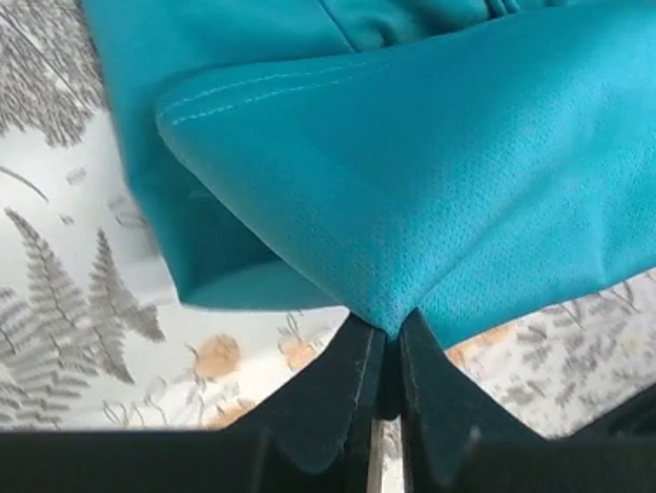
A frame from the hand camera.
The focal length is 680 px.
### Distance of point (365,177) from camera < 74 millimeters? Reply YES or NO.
NO.

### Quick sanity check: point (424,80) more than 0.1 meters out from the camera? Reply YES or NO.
YES.

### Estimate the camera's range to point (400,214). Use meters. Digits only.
0.146

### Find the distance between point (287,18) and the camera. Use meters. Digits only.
0.233

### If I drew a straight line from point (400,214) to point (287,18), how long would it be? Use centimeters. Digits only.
11.6

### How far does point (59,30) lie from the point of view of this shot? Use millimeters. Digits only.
208

